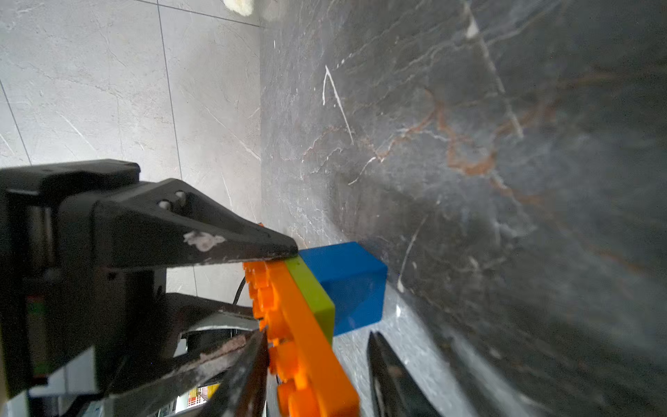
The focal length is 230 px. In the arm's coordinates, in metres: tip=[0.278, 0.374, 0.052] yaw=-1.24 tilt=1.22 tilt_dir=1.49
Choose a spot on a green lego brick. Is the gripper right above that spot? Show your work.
Green lego brick: pixel (320, 304)
Where the gripper would land: (325, 342)
Error right in the picture ≈ 0.000 m
Error up in the picture ≈ 0.015 m
Picture right, in the arm's axes = (cos(yaw), sin(yaw)) = (cos(-1.24), sin(-1.24)) = (0.325, -0.946)
Picture up, in the arm's axes = (-sin(yaw), cos(yaw)) = (0.946, 0.325)
Move = error right * picture right + error up * picture up = 0.000 * (0.325, -0.946) + 0.015 * (0.946, 0.325) = (0.014, 0.005) m
Goal = tip + move = (0.278, 0.374) + (0.014, 0.005) = (0.292, 0.379) m
Length of the move = sqrt(0.014^2 + 0.005^2) = 0.015 m
Lined up (within 0.02 m)? 0.015 < 0.02, so yes
